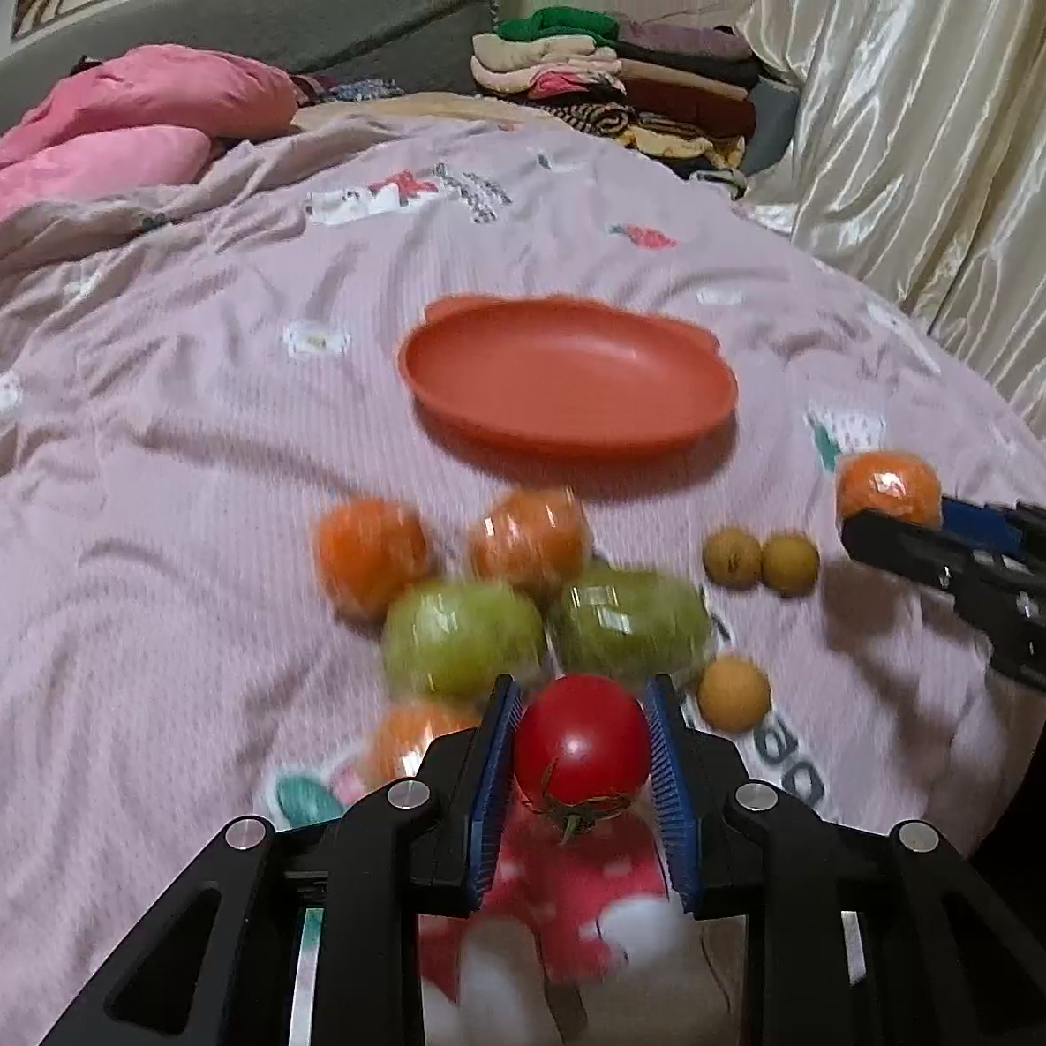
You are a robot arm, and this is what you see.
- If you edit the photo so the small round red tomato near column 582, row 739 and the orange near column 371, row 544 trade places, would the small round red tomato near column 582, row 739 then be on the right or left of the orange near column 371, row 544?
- left
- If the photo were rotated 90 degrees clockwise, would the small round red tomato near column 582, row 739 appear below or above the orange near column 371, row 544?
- below
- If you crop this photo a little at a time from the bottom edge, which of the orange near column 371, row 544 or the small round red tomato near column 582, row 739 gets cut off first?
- the small round red tomato
